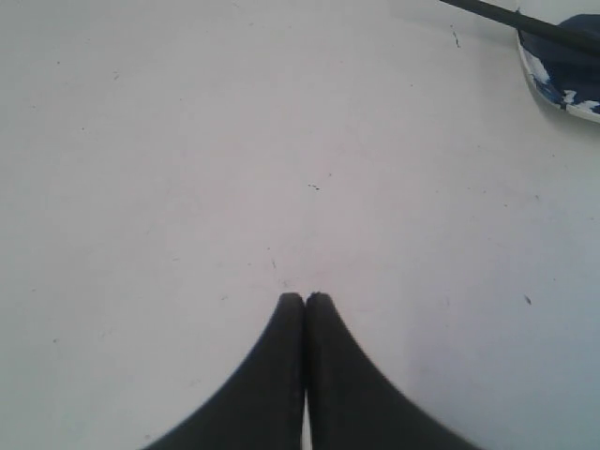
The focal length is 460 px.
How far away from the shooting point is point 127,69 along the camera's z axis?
459 mm

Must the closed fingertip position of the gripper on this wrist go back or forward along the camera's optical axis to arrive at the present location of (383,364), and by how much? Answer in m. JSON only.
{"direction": "forward", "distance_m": 0.108}

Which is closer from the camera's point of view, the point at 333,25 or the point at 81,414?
the point at 81,414

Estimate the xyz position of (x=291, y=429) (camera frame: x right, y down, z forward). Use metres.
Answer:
(-0.001, 0.031, 0.064)

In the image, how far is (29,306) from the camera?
0.27m

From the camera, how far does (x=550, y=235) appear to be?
271 mm

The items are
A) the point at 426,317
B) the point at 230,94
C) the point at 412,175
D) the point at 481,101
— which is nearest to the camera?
the point at 426,317

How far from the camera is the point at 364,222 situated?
0.29m

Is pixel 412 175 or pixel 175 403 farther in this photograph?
pixel 412 175

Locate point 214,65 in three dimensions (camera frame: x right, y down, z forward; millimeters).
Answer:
(-83, -135, 450)

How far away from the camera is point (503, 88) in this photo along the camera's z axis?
1.235 feet

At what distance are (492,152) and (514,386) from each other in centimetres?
16.8

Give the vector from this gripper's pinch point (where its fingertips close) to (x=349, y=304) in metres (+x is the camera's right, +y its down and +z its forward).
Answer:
(0.025, 0.023, 0.132)

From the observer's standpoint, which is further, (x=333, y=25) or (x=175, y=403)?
(x=333, y=25)

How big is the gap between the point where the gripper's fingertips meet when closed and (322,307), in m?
0.02

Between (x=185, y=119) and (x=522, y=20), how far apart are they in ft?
0.94

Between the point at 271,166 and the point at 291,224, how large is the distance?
60 mm

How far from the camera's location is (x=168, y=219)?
1.017ft

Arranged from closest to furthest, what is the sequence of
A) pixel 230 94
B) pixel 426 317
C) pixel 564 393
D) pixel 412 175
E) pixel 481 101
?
1. pixel 564 393
2. pixel 426 317
3. pixel 412 175
4. pixel 481 101
5. pixel 230 94

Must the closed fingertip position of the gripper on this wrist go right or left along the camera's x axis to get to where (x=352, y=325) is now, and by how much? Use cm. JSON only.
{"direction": "right", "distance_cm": 2.6}

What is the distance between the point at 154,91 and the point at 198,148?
0.341 ft

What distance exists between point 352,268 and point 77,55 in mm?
395

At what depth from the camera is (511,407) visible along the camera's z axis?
0.21m

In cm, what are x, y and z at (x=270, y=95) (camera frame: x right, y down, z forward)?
(-2.6, -9.5, 40.4)

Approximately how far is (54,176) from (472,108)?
0.33 m

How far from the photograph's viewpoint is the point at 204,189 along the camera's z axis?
32.7 cm

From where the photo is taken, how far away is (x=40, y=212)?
328mm
